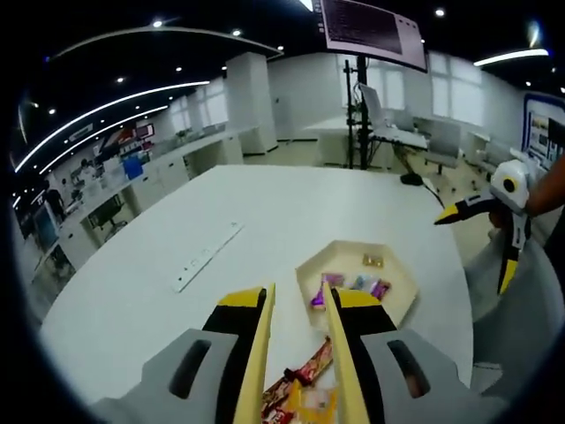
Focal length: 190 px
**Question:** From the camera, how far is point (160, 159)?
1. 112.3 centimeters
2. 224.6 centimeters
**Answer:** 2

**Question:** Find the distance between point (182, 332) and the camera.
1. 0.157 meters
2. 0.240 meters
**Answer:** 2

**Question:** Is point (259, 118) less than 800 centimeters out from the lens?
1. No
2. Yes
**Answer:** 2

